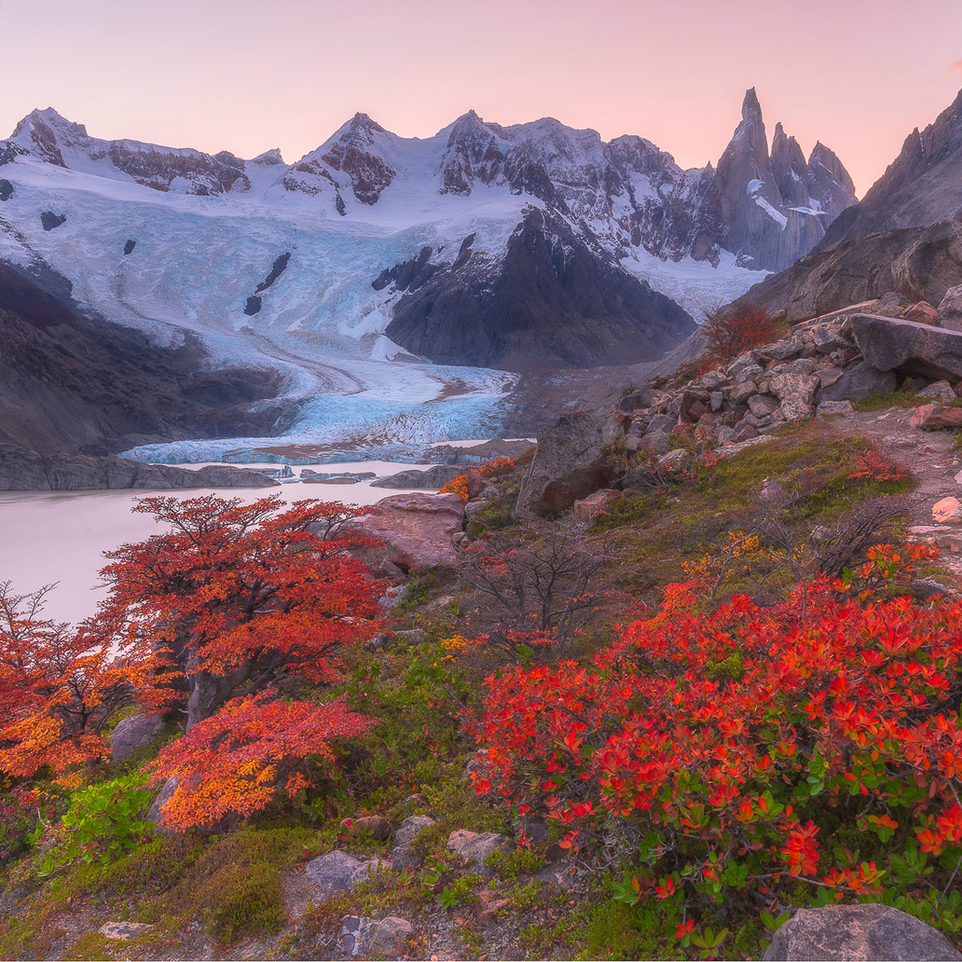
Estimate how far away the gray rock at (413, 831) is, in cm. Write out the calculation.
Endpoints: (394, 846), (431, 817)
Real size ≈ 41.1 cm
Size in the image = √((431 - 394)² + (846 - 817)²) = 47 px
Focal length ≈ 590 px
Distance from the camera = focal length · real size / size in the image = 590 · 41.1 / 47 = 515.9 cm
